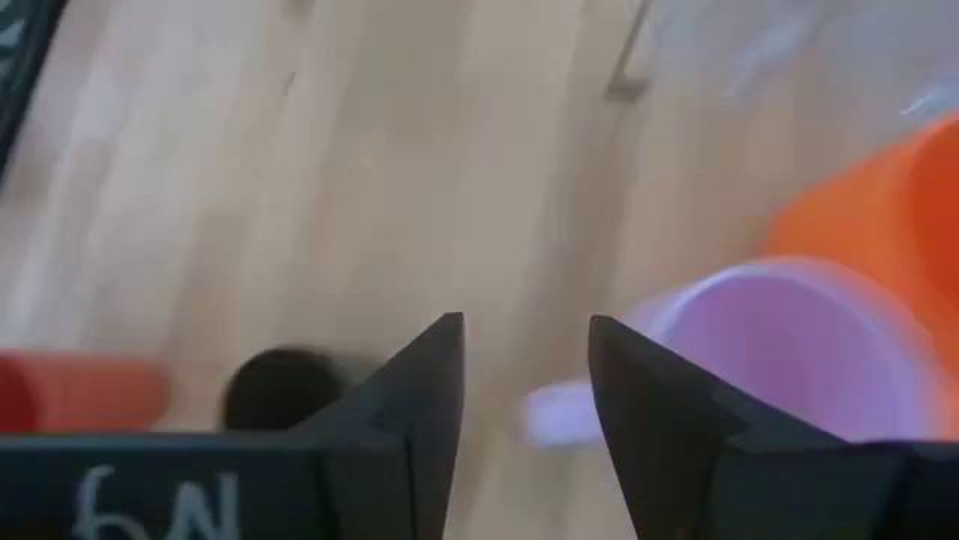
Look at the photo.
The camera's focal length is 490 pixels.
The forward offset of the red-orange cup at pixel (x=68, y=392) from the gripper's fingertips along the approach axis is 13.8 centimetres.
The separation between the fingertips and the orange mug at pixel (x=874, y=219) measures 13.3 centimetres.
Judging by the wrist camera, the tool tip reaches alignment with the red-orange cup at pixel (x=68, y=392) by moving down.
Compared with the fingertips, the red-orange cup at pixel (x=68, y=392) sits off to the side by 24.8 centimetres left.
